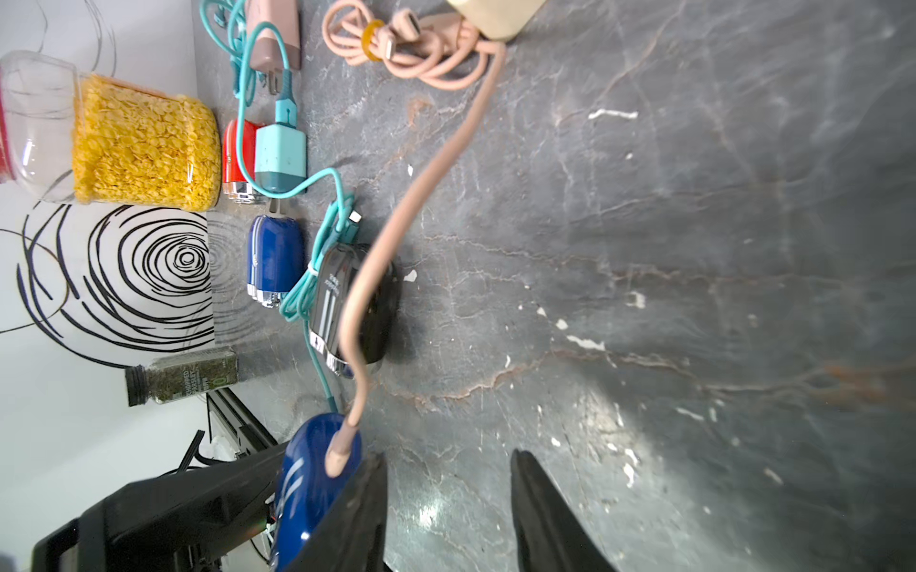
Would the tool's pointing direction hit within 0.034 metres of the plug at x=341, y=450? no
How far ahead of the fingertips, along the approach axis, is the plug at x=341, y=450 (m)? 0.019 metres from the fingertips.
